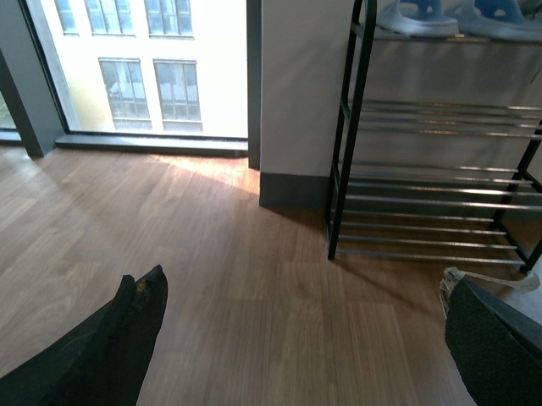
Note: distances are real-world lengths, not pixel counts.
Measure the straight-line distance from the spot at x=63, y=125 to the spot at x=228, y=376. A rough figure will do.
=> 1373 mm
Distance from camera to the spot at x=31, y=269: does it exceed 2000 mm?
=> no
Out of the spot at x=362, y=323 and the spot at x=63, y=125, which one is the farther away?
=> the spot at x=63, y=125
Which is farther out, the spot at x=147, y=280 or the spot at x=53, y=233?
=> the spot at x=53, y=233
Which of these is closer to the viewer: the spot at x=228, y=376 or the spot at x=209, y=141?
=> the spot at x=228, y=376
